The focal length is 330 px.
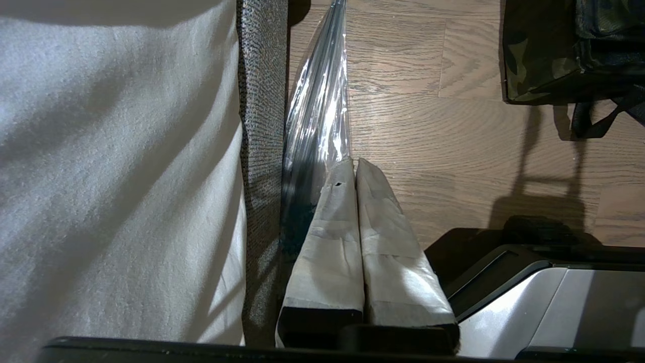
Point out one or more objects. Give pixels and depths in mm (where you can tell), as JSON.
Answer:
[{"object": "clear plastic sleeve", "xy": [317, 115]}, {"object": "sofa", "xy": [126, 176], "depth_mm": 118}]

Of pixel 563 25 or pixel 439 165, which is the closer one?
pixel 563 25

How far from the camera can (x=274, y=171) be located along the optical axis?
40.5 centimetres

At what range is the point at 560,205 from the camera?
1.946 feet

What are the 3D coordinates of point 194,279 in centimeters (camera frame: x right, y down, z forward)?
(-6.9, 5.0, 17.4)

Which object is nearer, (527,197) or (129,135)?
(129,135)

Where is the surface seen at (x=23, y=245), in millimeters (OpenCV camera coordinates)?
(-74, 15, 80)

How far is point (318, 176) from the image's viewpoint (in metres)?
0.539

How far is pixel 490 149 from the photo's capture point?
0.583 metres

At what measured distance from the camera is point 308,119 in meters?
0.549

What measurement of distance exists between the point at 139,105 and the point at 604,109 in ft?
2.166

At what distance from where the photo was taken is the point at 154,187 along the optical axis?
142 millimetres

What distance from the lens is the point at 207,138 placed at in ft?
0.629

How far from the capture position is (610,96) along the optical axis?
1.514ft

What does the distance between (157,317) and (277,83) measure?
0.315m

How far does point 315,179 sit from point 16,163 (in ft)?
1.525

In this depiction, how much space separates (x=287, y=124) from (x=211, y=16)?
0.364 meters
